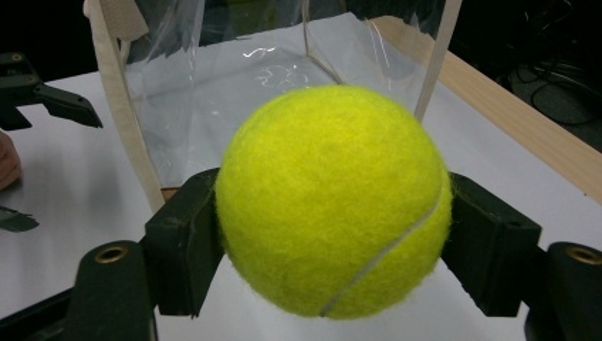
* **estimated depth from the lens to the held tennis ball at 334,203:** 7cm
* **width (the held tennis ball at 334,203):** 6cm
